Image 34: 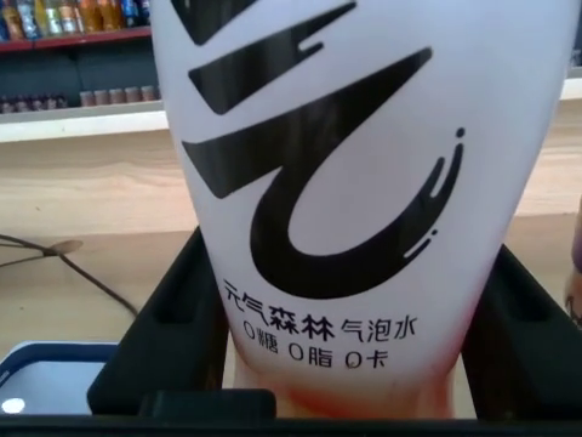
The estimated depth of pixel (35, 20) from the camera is 178.4 cm.
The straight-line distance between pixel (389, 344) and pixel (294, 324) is 1.8 cm.
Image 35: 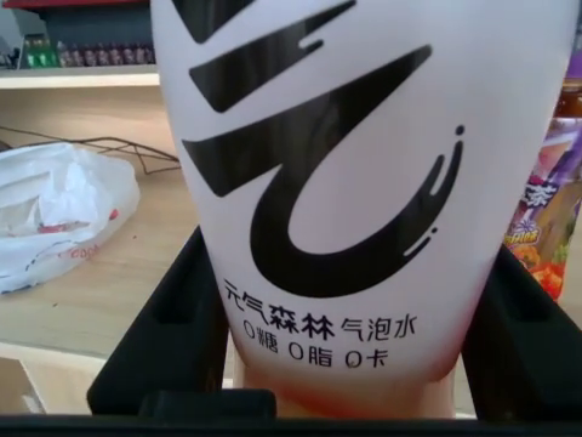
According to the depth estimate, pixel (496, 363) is 7.8 cm from the camera.
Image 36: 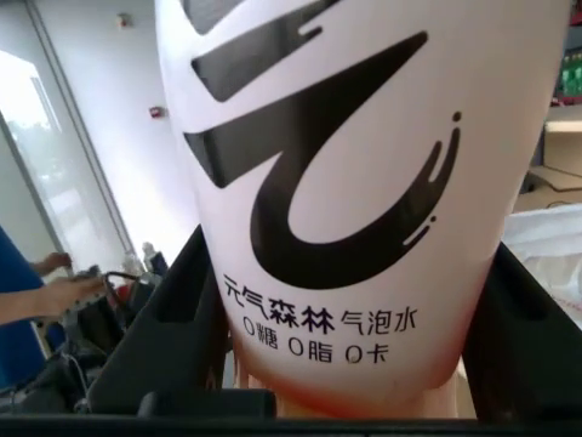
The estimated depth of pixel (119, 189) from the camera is 349.1 cm.
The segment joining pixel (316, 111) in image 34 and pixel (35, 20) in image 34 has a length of 222.8 cm.
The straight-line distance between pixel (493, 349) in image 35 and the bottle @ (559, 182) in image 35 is 25.9 cm.
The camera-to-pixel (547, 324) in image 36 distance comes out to 7.5 cm.
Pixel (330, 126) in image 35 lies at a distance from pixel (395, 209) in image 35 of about 1.6 cm.
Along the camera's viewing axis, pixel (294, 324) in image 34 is 7.4 cm out.
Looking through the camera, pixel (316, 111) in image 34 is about 5.3 cm away.
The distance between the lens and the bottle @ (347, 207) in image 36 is 6.0 cm.
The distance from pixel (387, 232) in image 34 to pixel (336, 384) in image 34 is 3.6 cm.
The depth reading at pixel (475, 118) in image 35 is 5.3 cm.
